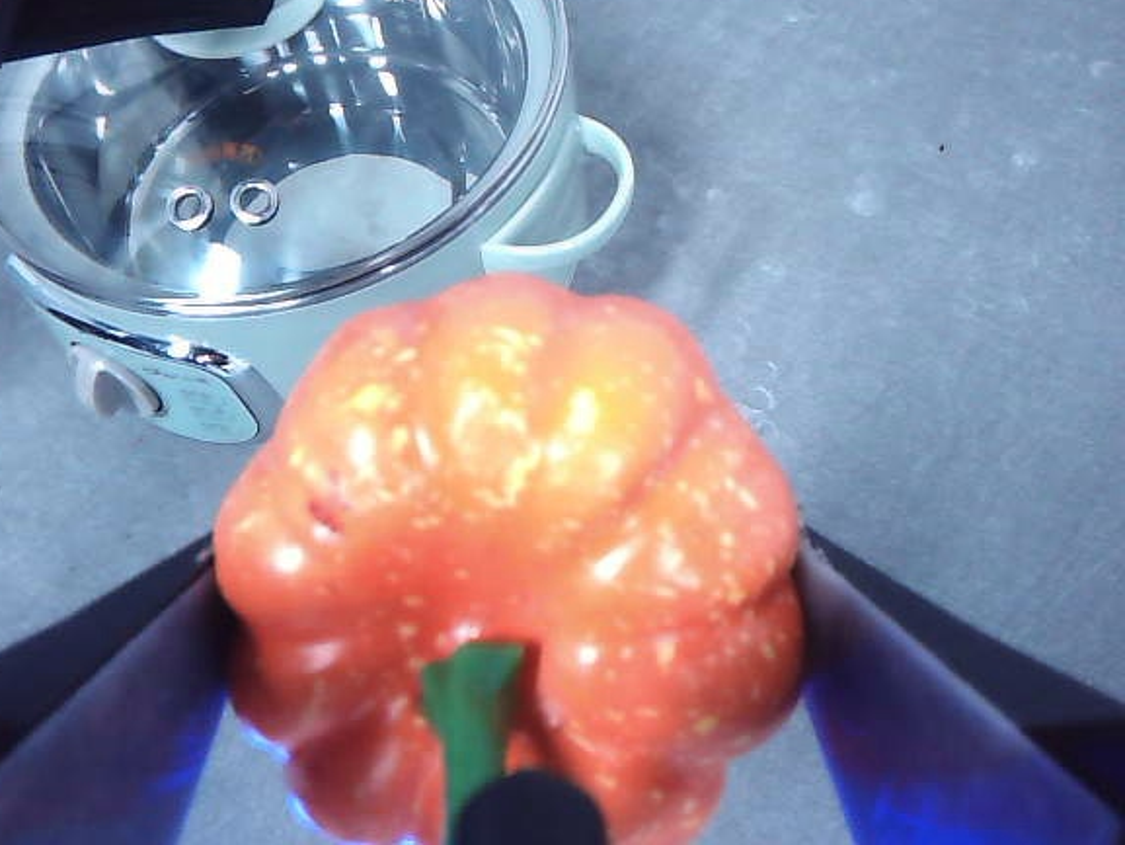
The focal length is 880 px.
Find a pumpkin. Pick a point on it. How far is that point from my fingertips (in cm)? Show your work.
Where the fingertips would meet: at (515, 543), depth ≈ 13.4 cm
Pumpkin: at (521, 494), depth ≈ 9.3 cm
Forward = object depth - fingertip depth = 9.3 - 13.4 = -4.1 cm
Right of the fingertips ≈ 0.1 cm
Down from the fingertips ≈ -1.3 cm
Straight-line distance = sqrt(forward^2 + right^2 + down^2) = sqrt((-4.1)^2 + 0.1^2 + (-1.3)^2) = 4.3 cm
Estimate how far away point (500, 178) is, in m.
0.316
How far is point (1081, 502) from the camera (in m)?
0.377
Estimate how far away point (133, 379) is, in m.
0.331
